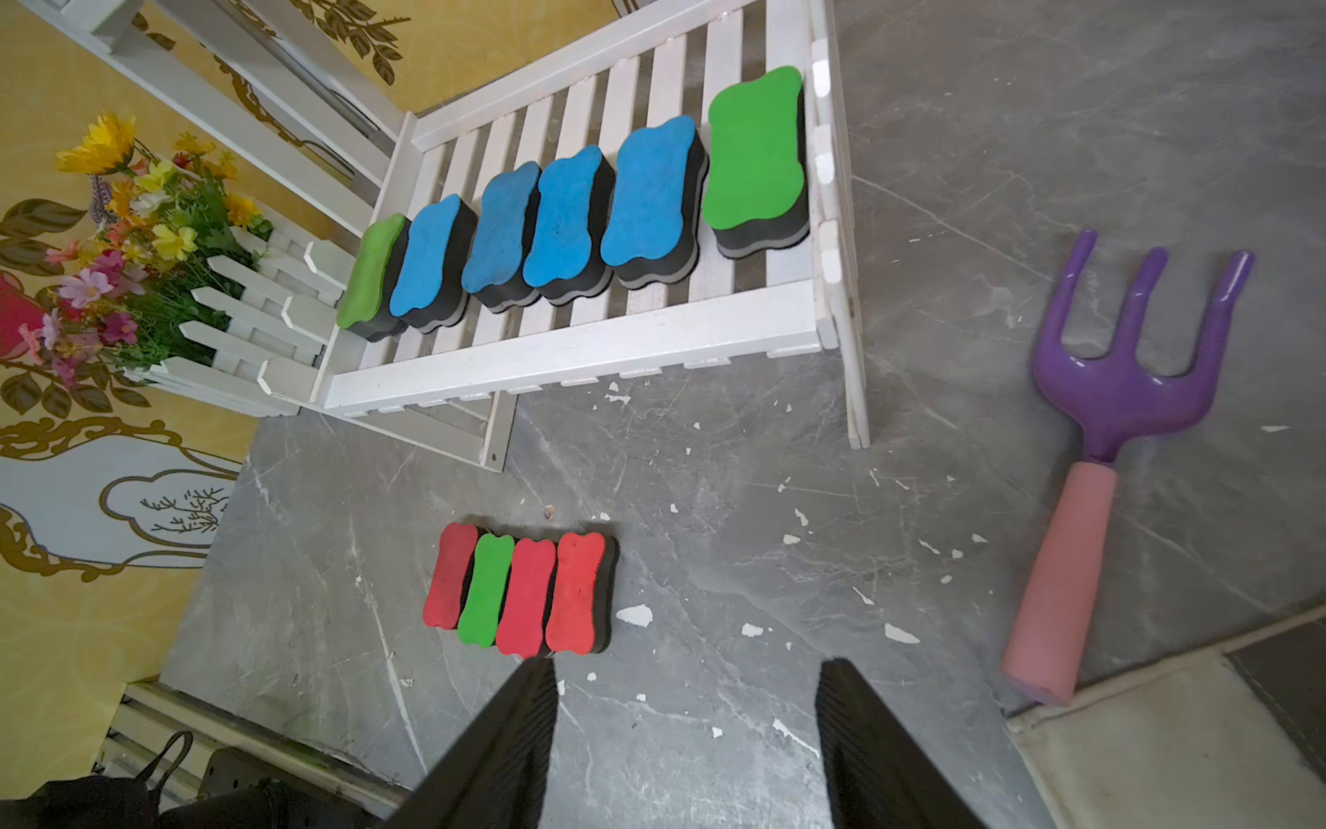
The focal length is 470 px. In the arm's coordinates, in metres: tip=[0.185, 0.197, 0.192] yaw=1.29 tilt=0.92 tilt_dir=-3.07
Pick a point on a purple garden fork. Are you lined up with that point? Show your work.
Purple garden fork: at (1116, 398)
Where the gripper would land if lowered vertically: (820, 644)
Offset right in the image ≈ 0.155 m
Offset up in the image ≈ 0.108 m
Image right, in the arm's axes = (cos(yaw), sin(yaw)) = (cos(1.29), sin(1.29)) = (0.277, 0.961)
Image up, in the arm's axes = (-sin(yaw), cos(yaw)) = (-0.961, 0.277)
Move = offset right · image right + offset up · image up = 0.155 · (0.277, 0.961) + 0.108 · (-0.961, 0.277) = (-0.061, 0.179) m
Goal = tip + move = (0.185, 0.197) + (-0.061, 0.179) = (0.124, 0.376) m
Distance to move = √((-0.061)² + 0.179²) = 0.189 m
Lined up (within 0.02 m)? 0.189 ≥ 0.02, so no
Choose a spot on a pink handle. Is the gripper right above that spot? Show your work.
Pink handle: at (1047, 643)
Where the gripper would land if lowered vertically: (820, 644)
Offset right in the image ≈ 0.100 m
Offset up in the image ≈ 0.004 m
Image right, in the arm's axes = (cos(yaw), sin(yaw)) = (cos(1.29), sin(1.29)) = (0.277, 0.961)
Image up, in the arm's axes = (-sin(yaw), cos(yaw)) = (-0.961, 0.277)
Move = offset right · image right + offset up · image up = 0.100 · (0.277, 0.961) + 0.004 · (-0.961, 0.277) = (0.024, 0.097) m
Goal = tip + move = (0.185, 0.197) + (0.024, 0.097) = (0.209, 0.294) m
Distance to move = √(0.024² + 0.097²) = 0.100 m
Lined up (within 0.02 m)? 0.100 ≥ 0.02, so no
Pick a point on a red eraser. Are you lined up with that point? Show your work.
Red eraser: at (536, 554)
Where the gripper would land if lowered vertically: (820, 644)
Offset right in the image ≈ -0.184 m
Offset up in the image ≈ 0.049 m
Image right, in the arm's axes = (cos(yaw), sin(yaw)) = (cos(1.29), sin(1.29)) = (0.277, 0.961)
Image up, in the arm's axes = (-sin(yaw), cos(yaw)) = (-0.961, 0.277)
Move = offset right · image right + offset up · image up = -0.184 · (0.277, 0.961) + 0.049 · (-0.961, 0.277) = (-0.098, -0.163) m
Goal = tip + move = (0.185, 0.197) + (-0.098, -0.163) = (0.087, 0.034) m
Distance to move = √((-0.098)² + (-0.163)²) = 0.190 m
Lined up (within 0.02 m)? 0.190 ≥ 0.02, so no
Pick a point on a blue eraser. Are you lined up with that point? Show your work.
Blue eraser: at (563, 266)
Where the gripper would land if lowered vertically: (820, 644)
Offset right in the image ≈ -0.074 m
Offset up in the image ≈ 0.148 m
Image right, in the arm's axes = (cos(yaw), sin(yaw)) = (cos(1.29), sin(1.29)) = (0.277, 0.961)
Image up, in the arm's axes = (-sin(yaw), cos(yaw)) = (-0.961, 0.277)
Move = offset right · image right + offset up · image up = -0.074 · (0.277, 0.961) + 0.148 · (-0.961, 0.277) = (-0.163, -0.030) m
Goal = tip + move = (0.185, 0.197) + (-0.163, -0.030) = (0.022, 0.167) m
Distance to move = √((-0.163)² + (-0.030)²) = 0.166 m
Lined up (within 0.02 m)? 0.166 ≥ 0.02, so no
